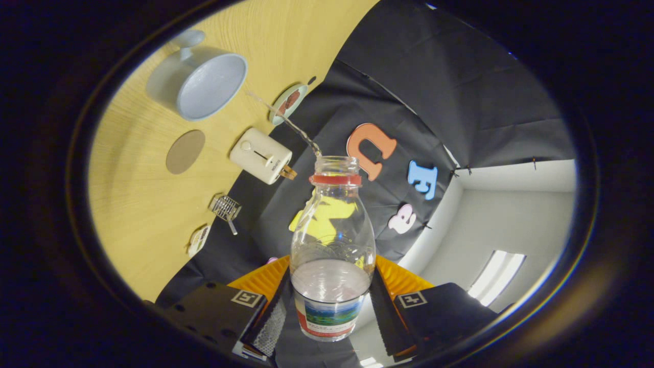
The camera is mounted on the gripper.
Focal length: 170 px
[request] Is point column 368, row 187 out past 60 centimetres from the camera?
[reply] Yep.
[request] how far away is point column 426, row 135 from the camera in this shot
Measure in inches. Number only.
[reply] 41.1
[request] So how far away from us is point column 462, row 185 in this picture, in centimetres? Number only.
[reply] 146.0
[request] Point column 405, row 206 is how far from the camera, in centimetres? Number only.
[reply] 116.2
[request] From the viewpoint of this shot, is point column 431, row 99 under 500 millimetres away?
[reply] Nope.
